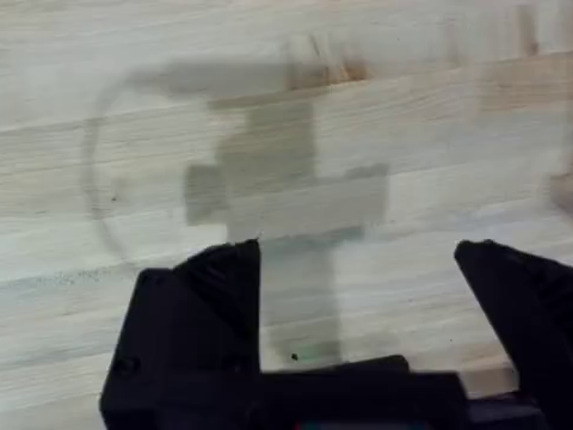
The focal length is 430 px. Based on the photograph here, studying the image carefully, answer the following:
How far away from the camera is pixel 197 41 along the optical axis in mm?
382

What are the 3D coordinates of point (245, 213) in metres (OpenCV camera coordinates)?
(-0.040, -0.002, 0.421)

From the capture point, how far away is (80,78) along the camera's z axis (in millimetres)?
375

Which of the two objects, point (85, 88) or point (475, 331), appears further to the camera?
point (475, 331)

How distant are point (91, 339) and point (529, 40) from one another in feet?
1.681

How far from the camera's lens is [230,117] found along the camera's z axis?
400 mm

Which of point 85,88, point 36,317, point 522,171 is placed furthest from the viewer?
point 522,171

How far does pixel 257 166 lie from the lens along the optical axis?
41.3cm

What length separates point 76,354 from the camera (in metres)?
0.427

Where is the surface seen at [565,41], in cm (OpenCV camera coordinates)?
(26.1, -16.3, 42.7)

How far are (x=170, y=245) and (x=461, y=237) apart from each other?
294 mm

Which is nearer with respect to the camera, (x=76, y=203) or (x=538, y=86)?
(x=76, y=203)

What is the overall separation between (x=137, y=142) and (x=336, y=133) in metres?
0.185

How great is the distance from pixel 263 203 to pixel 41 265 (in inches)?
8.74

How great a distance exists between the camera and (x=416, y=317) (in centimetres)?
47.0

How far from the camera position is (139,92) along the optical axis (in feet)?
1.260

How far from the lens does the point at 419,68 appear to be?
414 mm

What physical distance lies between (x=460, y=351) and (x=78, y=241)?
416 mm

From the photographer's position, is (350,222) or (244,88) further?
(350,222)

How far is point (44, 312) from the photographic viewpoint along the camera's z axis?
1.360 feet

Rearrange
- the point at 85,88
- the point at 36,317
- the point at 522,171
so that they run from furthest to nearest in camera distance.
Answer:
the point at 522,171 > the point at 36,317 > the point at 85,88

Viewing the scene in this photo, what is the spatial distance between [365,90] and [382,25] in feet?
0.188

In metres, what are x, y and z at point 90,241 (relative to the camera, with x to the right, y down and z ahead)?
(-0.188, 0.026, 0.406)
